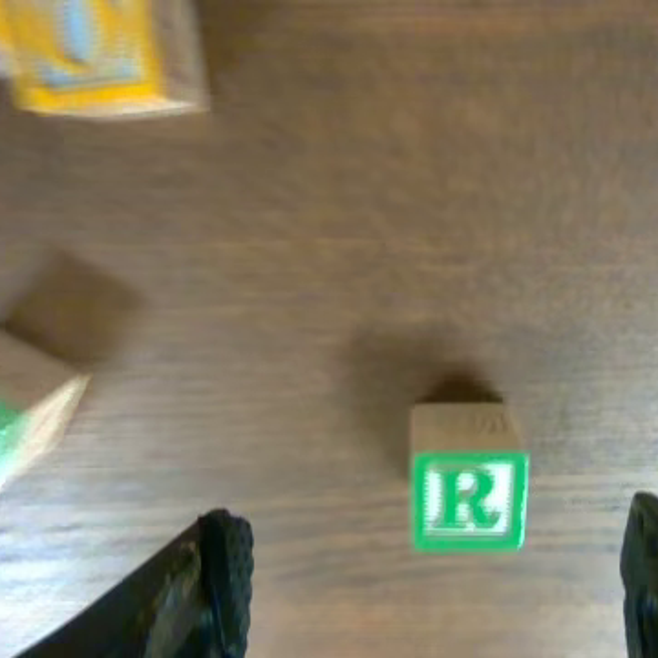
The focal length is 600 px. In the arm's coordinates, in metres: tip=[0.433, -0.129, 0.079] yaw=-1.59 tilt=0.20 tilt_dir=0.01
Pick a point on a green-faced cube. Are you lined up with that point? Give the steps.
Green-faced cube: at (470, 459)
Where the gripper would land: (414, 368)
Error right in the picture: about 0.015 m
Error up in the picture: about -0.015 m
Picture right, in the arm's axes = (cos(yaw), sin(yaw)) = (cos(-1.59), sin(-1.59)) = (-0.019, -1.000)
Picture up, in the arm's axes = (-sin(yaw), cos(yaw)) = (1.000, -0.019)
Move = error right * picture right + error up * picture up = 0.015 * (-0.019, -1.000) + (-0.015) * (1.000, -0.019) = (-0.015, -0.015) m
Goal = tip + move = (0.433, -0.129) + (-0.015, -0.015) = (0.418, -0.144) m
Distance to move = sqrt((-0.015)^2 + (-0.015)^2) = 0.021 m
Lined up (within 0.02 m)? 0.021 >= 0.02, so no
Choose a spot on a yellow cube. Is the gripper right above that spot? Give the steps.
Yellow cube: at (108, 52)
Where the gripper would land: (414, 368)
Error right in the picture: about -0.066 m
Error up in the picture: about 0.082 m
Picture right, in the arm's axes = (cos(yaw), sin(yaw)) = (cos(-1.59), sin(-1.59)) = (-0.019, -1.000)
Picture up, in the arm's axes = (-sin(yaw), cos(yaw)) = (1.000, -0.019)
Move = error right * picture right + error up * picture up = -0.066 * (-0.019, -1.000) + 0.082 * (1.000, -0.019) = (0.083, 0.064) m
Goal = tip + move = (0.433, -0.129) + (0.083, 0.064) = (0.516, -0.065) m
Distance to move = sqrt(0.083^2 + 0.064^2) = 0.105 m
Lined up (within 0.02 m)? 0.105 >= 0.02, so no
